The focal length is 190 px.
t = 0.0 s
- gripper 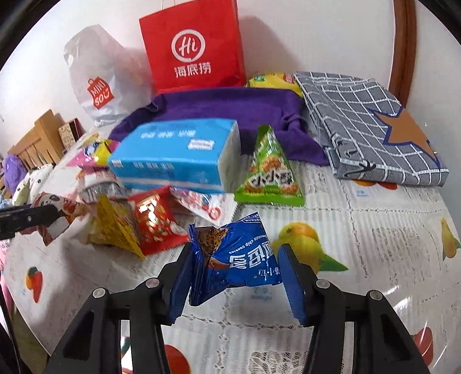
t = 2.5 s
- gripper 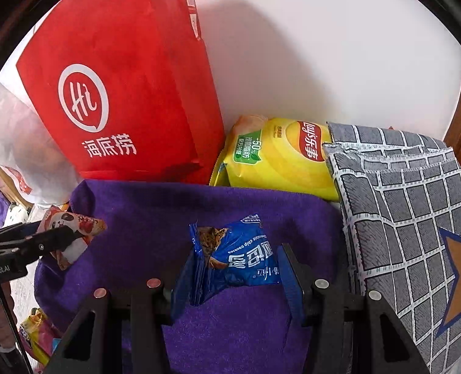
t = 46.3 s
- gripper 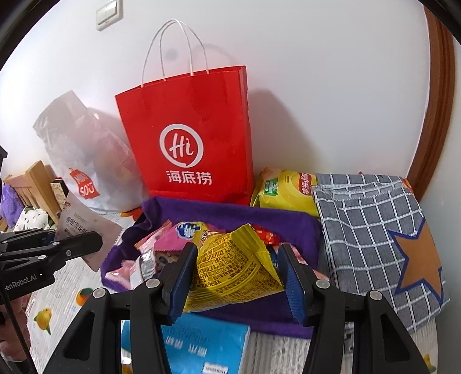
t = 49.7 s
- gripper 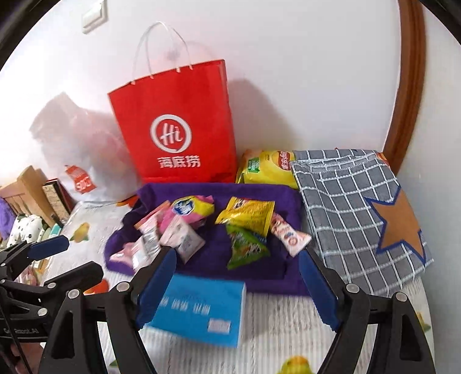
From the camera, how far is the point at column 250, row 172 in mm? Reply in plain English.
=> Approximately 403 millimeters.
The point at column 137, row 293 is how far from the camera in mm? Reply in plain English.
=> Depth: 67 millimeters.
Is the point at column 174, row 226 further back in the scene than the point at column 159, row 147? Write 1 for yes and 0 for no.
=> 0
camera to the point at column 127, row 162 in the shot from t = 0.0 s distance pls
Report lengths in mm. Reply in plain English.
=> 197 millimeters, roughly.
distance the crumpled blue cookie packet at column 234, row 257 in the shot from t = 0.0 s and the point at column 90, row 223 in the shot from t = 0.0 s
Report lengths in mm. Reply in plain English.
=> Roughly 177 millimeters.
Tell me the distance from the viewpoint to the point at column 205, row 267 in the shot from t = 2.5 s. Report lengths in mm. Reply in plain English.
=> The depth is 97 millimeters.
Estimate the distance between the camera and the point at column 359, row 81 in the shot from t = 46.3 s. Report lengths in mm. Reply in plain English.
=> Around 277 millimeters.
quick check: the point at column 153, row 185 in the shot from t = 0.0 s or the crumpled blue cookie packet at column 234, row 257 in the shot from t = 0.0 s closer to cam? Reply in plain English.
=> Closer: the crumpled blue cookie packet at column 234, row 257 in the shot from t = 0.0 s
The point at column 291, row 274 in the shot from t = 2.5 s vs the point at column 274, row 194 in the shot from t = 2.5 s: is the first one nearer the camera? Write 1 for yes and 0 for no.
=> 1
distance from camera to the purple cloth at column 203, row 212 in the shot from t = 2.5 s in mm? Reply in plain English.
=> It's roughly 196 millimeters from the lens.
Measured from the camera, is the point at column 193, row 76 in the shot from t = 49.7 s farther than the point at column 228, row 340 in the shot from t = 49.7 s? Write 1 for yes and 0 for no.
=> 1
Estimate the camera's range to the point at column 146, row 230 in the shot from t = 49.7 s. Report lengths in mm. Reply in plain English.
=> It's 304 millimeters away.
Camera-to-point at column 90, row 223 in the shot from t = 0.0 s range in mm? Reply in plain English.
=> The camera is 170 millimeters from the point at column 90, row 223 in the shot from t = 0.0 s.
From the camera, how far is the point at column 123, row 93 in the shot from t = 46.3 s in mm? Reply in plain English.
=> Estimated at 255 millimeters.
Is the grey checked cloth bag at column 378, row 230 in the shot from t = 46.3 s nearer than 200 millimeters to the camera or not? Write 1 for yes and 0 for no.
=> 0
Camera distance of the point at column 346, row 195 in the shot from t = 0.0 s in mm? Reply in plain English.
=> Maybe 193 millimeters.
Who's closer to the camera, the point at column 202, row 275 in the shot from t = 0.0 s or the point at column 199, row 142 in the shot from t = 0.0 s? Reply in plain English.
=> Looks like the point at column 202, row 275 in the shot from t = 0.0 s.
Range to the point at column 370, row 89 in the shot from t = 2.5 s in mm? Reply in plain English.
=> Somewhere near 188 millimeters.
